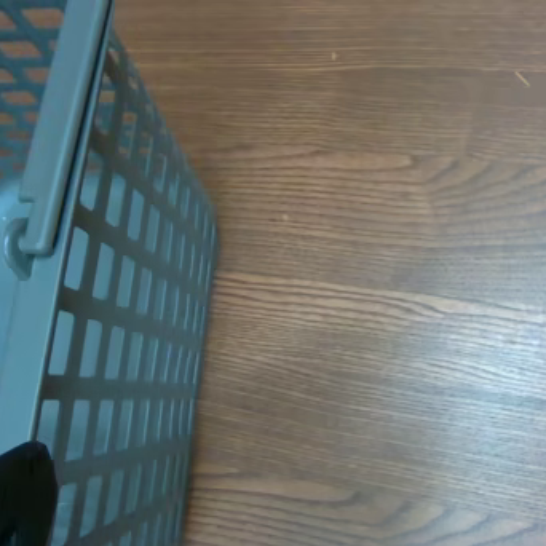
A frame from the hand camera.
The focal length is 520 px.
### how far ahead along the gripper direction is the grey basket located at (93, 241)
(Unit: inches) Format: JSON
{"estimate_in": 6.4}

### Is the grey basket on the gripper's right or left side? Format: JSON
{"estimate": "left"}

